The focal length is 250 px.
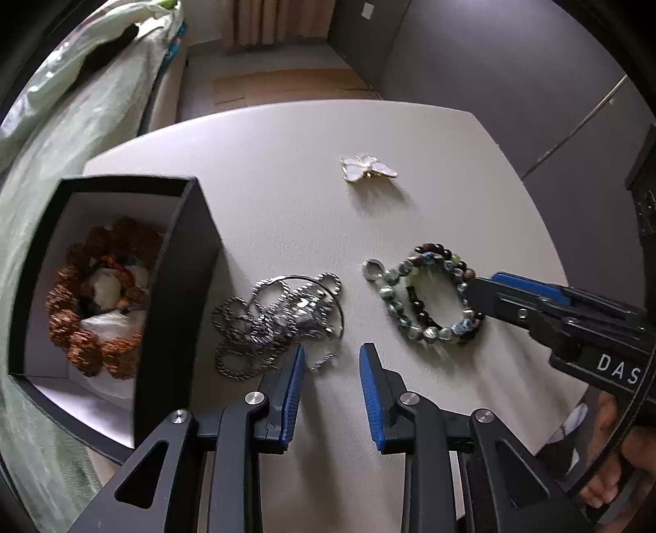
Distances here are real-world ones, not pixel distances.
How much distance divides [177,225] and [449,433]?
11.4 centimetres

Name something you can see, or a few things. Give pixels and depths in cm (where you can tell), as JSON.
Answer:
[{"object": "small silver ring", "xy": [374, 269]}, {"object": "white table", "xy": [287, 185], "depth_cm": 15.4}, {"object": "black box", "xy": [176, 287], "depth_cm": 8.5}, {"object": "dark wall", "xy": [492, 82]}, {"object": "dark beaded bracelet", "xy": [426, 295]}, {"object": "brown beaded bracelet", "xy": [65, 328]}]

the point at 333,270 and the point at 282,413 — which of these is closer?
the point at 282,413

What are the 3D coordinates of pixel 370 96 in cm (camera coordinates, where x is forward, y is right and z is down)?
(85.3, 17.5, -80.6)

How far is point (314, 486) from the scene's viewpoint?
10.5 centimetres

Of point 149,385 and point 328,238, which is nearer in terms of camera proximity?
point 149,385

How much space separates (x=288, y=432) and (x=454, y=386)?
0.114 meters

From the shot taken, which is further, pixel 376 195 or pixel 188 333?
pixel 376 195

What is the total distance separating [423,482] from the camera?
0.044 metres

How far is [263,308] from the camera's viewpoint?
0.428ft

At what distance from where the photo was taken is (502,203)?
0.611 feet

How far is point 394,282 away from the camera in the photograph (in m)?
0.142

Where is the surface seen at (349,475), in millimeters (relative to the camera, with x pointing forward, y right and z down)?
(110, 11, 105)

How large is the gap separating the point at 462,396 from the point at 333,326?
96mm

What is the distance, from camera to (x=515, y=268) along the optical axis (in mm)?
168

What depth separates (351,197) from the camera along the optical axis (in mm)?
159

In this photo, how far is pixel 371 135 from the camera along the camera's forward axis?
18.0cm

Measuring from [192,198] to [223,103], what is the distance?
99.7cm
